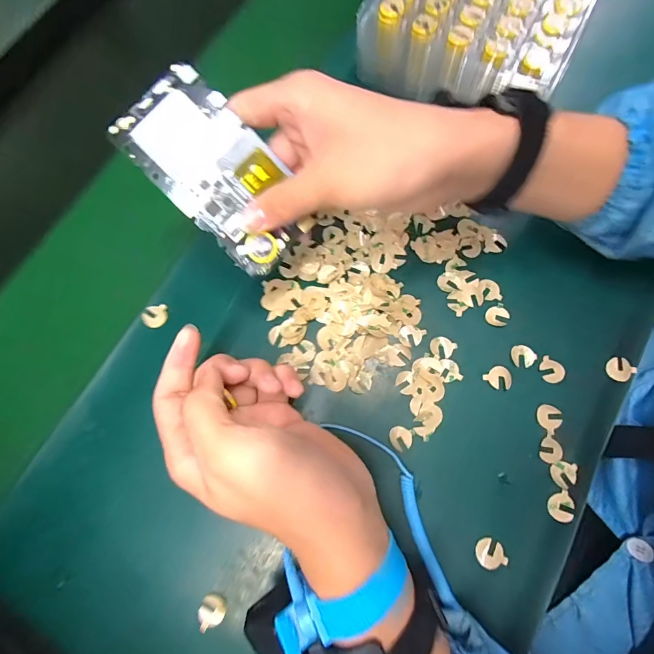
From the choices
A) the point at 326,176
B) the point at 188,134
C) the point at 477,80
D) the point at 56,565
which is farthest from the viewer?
the point at 477,80

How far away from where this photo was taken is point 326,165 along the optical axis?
0.211 metres

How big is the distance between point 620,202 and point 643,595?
1.136 ft

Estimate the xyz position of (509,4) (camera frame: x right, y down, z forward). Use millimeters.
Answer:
(152, -268, 322)

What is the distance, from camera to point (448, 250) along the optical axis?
0.323 meters

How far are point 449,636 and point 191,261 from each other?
318 mm

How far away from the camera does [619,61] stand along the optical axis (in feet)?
1.453

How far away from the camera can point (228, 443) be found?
0.597ft

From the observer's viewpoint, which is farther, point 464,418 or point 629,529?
point 629,529

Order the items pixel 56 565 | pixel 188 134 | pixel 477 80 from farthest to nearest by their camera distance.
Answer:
pixel 477 80 > pixel 56 565 > pixel 188 134

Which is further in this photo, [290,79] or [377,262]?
[377,262]

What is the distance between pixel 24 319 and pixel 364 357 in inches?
12.64

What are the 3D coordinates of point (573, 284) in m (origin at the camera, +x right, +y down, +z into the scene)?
(0.196, -0.034, 0.308)

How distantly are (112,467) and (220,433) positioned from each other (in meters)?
0.167

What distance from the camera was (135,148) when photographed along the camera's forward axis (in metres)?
0.239

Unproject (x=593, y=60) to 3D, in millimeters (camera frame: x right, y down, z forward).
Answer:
(304, -303, 442)

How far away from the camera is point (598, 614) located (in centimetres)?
36.0

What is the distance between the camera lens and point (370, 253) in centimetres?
32.4

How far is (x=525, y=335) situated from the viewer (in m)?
0.299

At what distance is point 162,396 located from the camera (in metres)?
0.234

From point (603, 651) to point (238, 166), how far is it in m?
0.511

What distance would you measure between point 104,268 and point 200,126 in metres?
0.223
